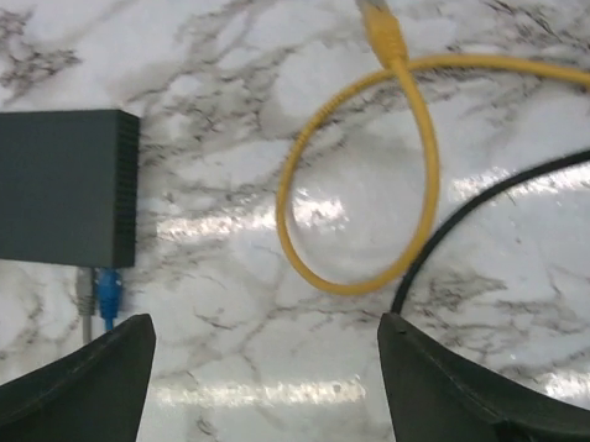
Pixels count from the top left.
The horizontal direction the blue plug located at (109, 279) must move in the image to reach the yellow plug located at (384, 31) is right.
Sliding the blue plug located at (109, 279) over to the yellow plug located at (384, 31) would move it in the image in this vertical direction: up.
